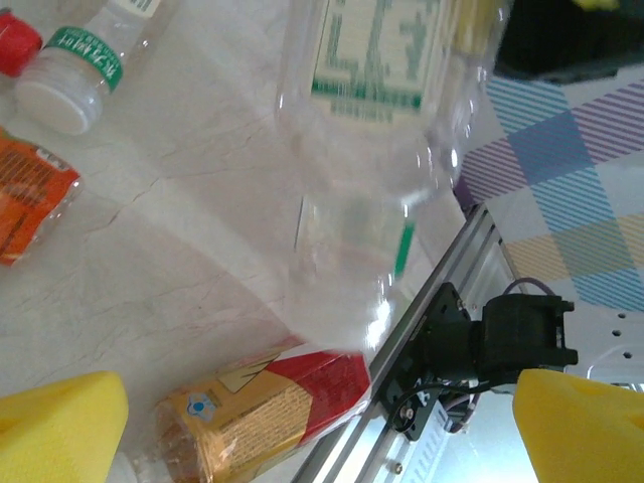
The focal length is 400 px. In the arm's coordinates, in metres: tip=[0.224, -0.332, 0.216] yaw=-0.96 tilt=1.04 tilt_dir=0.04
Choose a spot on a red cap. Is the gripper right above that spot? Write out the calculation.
Red cap: at (21, 42)
Spot straight below the gripper: (90, 392)
Offset right in the picture ≈ -0.077 m
Offset up in the picture ≈ 0.175 m
Picture right, in the arm's axes = (cos(yaw), sin(yaw)) = (cos(-0.96), sin(-0.96)) = (0.574, -0.819)
Picture up, in the arm's axes = (-sin(yaw), cos(yaw)) = (0.819, 0.574)
Move = offset right × picture right + offset up × picture up = -0.077 × (0.574, -0.819) + 0.175 × (0.819, 0.574) = (0.099, 0.164) m
Target = tip + move = (0.224, -0.332) + (0.099, 0.164) = (0.323, -0.168) m
Length of the move = √(0.099² + 0.164²) = 0.192 m
Lined up (within 0.02 m)? 0.192 ≥ 0.02, so no
